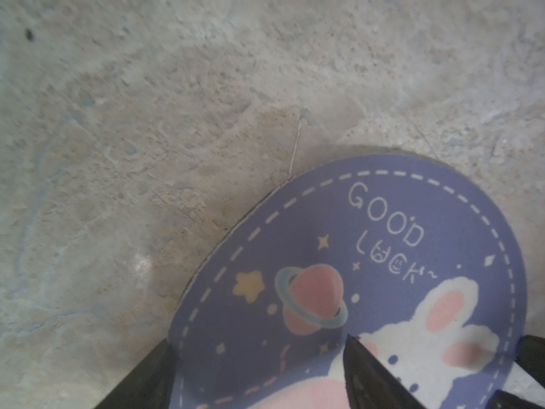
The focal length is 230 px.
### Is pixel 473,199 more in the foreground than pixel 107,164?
Nope

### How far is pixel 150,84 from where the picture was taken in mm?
Approximately 69 mm

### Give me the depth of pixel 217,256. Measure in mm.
Approximately 80 mm

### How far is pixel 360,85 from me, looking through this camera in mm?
Approximately 79 mm

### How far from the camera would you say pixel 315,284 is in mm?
Approximately 89 mm

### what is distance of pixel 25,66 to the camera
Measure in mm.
Approximately 63 mm

